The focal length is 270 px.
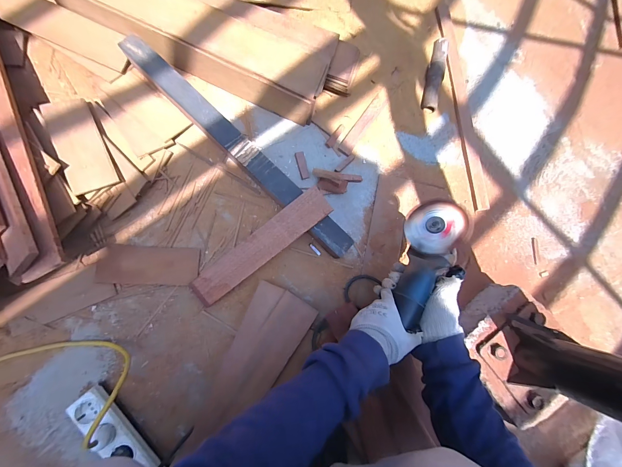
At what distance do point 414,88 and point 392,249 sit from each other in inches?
15.82

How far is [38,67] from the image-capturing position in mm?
608

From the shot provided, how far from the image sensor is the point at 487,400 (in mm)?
377

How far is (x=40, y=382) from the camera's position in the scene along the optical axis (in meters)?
0.52

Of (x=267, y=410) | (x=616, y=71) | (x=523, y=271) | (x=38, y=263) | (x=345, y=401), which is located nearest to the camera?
(x=267, y=410)

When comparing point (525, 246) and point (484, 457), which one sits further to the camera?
point (525, 246)

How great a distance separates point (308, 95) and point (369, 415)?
2.167ft

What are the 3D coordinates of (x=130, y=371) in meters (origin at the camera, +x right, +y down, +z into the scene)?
(-0.361, 0.276, 0.535)

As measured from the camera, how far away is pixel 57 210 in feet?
1.55

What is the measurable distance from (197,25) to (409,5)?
1.798 ft

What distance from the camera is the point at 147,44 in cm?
57.3

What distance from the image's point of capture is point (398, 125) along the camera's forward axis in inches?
26.22

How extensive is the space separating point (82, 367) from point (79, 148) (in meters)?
0.43

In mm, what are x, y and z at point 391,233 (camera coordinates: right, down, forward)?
(186, 0, 617)

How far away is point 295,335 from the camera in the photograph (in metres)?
0.54

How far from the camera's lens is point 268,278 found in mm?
588

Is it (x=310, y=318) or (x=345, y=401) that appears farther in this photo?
(x=310, y=318)

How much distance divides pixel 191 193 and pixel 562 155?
93.4 centimetres

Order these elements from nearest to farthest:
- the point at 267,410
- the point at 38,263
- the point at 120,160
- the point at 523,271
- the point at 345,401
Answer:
1. the point at 267,410
2. the point at 345,401
3. the point at 38,263
4. the point at 120,160
5. the point at 523,271

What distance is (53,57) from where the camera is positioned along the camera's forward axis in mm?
610

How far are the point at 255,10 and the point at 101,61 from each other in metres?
0.37

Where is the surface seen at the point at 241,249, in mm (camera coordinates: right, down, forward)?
(-142, 33, 546)

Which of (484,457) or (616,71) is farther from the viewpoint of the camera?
(616,71)
